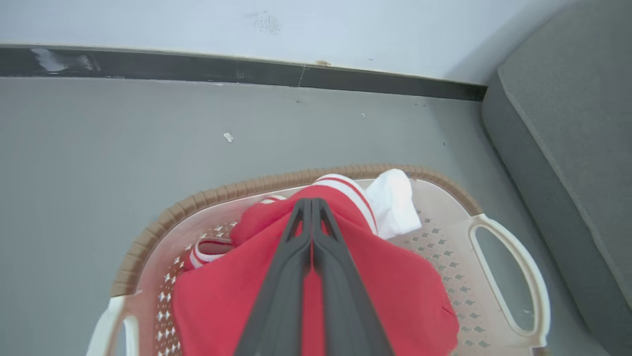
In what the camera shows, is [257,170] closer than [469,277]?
No

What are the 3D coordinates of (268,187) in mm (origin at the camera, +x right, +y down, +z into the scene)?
(-34, 11, 175)

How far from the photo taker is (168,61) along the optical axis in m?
0.342

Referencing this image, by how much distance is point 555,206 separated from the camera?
1.231 ft

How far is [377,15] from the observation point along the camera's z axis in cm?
34.7

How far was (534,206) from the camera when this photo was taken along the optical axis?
0.415 metres

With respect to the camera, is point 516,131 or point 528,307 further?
point 516,131

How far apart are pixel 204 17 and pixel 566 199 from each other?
22.92 inches

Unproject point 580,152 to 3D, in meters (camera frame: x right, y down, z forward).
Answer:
(0.383, -0.027, 0.329)

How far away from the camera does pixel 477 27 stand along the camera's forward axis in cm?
39.8

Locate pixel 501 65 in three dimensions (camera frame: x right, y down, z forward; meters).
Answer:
(0.353, -0.201, 0.444)

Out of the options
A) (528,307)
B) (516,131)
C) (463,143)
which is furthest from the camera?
(463,143)

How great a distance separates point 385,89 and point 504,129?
9.26 inches

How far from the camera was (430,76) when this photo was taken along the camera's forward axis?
0.492 m

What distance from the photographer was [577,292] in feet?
1.192

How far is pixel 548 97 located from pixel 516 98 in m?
0.050

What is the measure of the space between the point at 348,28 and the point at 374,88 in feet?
0.498

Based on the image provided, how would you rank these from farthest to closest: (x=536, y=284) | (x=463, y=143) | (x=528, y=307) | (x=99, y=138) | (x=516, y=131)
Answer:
1. (x=463, y=143)
2. (x=516, y=131)
3. (x=528, y=307)
4. (x=99, y=138)
5. (x=536, y=284)

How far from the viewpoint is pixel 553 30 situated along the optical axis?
35.3 cm

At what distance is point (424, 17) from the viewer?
1.193 feet

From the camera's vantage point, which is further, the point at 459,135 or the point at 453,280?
the point at 459,135

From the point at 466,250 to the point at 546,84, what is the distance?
334 mm

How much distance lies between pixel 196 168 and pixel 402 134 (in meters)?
0.362
